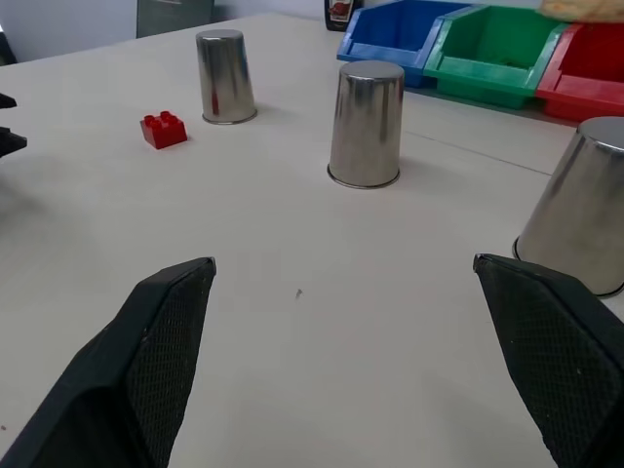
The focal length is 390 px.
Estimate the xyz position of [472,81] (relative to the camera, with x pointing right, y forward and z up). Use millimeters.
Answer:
(188, 434, 173)

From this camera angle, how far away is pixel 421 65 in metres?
0.47

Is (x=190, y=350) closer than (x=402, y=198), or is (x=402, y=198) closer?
(x=190, y=350)

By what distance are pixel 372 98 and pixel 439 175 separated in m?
0.10

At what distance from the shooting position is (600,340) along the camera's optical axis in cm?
6.1

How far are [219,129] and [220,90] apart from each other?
1.57 inches

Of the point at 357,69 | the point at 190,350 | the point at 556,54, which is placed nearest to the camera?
the point at 190,350

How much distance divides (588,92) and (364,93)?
26.7 cm

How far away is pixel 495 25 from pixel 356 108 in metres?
0.40

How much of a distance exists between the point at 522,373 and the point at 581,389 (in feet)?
0.06

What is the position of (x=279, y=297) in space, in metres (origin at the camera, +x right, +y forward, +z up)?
(-0.016, 0.224, -0.037)

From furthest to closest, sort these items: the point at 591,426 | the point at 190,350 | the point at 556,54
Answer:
the point at 556,54
the point at 190,350
the point at 591,426

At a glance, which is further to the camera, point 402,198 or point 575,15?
point 575,15

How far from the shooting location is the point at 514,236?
0.27m

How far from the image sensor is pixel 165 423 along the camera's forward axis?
0.07 metres

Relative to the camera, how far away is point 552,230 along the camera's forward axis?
0.22 meters

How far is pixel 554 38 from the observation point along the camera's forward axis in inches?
15.98

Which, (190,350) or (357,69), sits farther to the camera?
(357,69)

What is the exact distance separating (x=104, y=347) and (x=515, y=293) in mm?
82

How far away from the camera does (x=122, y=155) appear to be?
0.37 metres

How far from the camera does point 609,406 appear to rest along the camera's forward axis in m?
0.06

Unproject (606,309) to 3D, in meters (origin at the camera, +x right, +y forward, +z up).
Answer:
(0.053, 0.068, -0.013)

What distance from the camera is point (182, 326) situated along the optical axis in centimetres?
7.8
